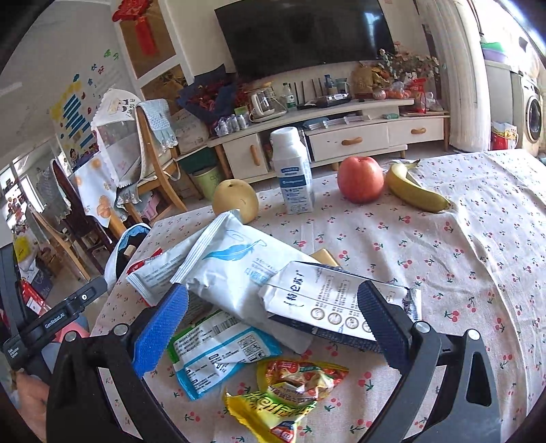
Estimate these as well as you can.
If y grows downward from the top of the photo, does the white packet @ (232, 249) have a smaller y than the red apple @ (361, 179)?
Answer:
No.
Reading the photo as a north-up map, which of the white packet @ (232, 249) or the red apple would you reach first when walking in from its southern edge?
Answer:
The white packet.
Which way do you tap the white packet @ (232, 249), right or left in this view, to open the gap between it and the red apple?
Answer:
Left.
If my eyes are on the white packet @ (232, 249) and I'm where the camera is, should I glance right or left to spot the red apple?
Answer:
Right.
